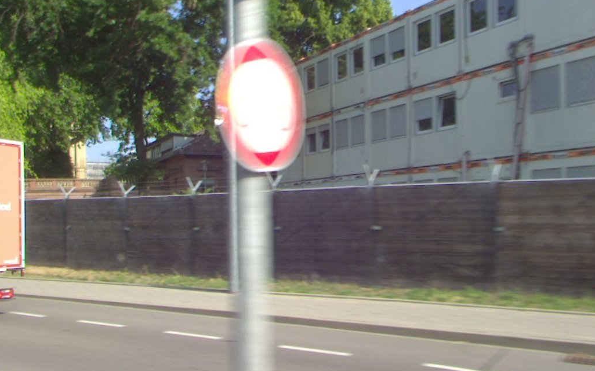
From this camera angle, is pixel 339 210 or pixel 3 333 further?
pixel 339 210

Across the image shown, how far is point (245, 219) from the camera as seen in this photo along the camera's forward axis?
13.7 m

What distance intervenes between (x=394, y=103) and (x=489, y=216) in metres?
11.9

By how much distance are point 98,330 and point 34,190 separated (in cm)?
314

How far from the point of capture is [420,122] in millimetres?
21239

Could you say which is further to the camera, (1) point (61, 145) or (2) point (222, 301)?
(1) point (61, 145)

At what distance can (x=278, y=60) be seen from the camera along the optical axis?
112 inches

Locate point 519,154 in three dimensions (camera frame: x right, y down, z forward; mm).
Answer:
(6633, -864, 17131)

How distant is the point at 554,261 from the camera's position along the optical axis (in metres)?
10.0

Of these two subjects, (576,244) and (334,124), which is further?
(334,124)

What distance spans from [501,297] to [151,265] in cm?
930

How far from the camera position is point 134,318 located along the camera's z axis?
9769mm

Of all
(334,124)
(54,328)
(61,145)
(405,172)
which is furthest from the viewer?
(61,145)

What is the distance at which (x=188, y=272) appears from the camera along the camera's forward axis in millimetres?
14608

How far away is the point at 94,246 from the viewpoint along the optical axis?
16457mm

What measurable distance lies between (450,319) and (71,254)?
488 inches

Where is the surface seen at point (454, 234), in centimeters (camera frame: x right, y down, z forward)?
(305, 91, 1099)

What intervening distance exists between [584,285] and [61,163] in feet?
205

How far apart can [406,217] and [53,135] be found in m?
60.6

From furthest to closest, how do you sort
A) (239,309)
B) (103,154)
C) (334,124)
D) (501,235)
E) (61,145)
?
(61,145) → (334,124) → (103,154) → (501,235) → (239,309)

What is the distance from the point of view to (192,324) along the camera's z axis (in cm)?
912

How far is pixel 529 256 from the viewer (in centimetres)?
1025

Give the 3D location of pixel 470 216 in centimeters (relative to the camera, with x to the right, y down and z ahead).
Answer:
(329, 58, 1085)
